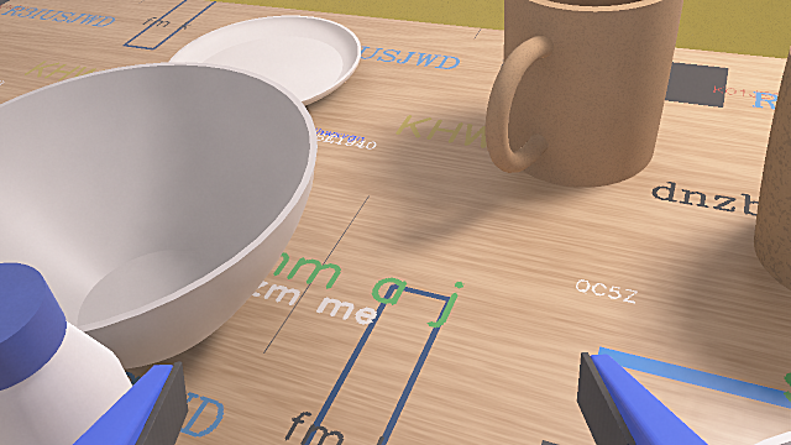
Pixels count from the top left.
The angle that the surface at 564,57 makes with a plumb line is 0°.
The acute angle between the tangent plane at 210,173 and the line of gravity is 38°.
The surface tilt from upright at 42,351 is 0°.
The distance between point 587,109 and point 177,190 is 7.9 in.
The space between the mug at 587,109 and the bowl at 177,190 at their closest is 3.0 in.
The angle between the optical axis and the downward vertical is 49°.
